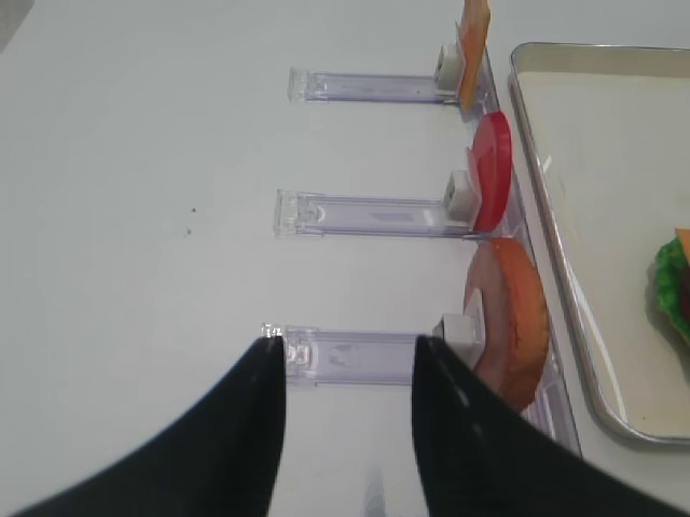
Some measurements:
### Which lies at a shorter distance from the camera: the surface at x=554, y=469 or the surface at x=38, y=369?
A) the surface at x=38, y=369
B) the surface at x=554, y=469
B

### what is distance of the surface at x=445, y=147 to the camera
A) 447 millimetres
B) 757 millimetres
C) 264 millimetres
A

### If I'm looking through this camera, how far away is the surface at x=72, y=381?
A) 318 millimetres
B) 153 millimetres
A

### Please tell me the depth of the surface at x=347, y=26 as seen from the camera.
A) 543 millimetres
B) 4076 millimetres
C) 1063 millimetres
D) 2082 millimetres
A

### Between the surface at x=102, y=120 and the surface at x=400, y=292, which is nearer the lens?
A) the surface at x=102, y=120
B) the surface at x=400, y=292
B

